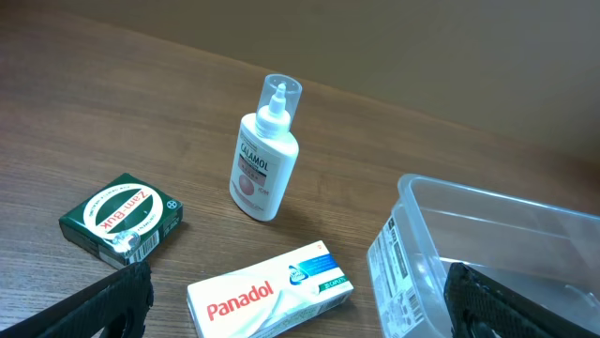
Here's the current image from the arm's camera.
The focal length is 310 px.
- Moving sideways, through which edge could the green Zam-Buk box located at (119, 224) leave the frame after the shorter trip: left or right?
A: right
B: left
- B
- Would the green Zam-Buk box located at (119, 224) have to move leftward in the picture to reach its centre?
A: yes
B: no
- B
